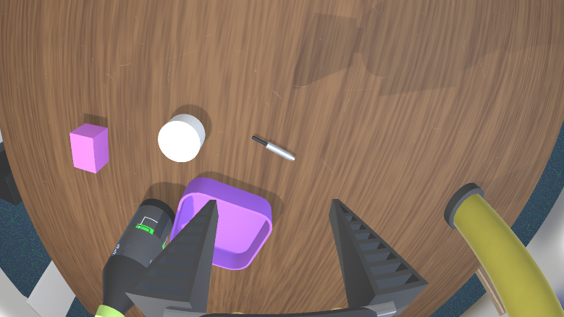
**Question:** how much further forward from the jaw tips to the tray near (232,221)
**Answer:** 12.1 centimetres

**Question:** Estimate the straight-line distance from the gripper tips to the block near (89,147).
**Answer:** 22.9 centimetres

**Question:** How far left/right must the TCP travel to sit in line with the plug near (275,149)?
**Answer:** Right 0.9 centimetres

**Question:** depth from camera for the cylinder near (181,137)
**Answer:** 23.1 centimetres

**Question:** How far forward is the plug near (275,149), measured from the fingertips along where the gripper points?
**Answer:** 12.1 centimetres

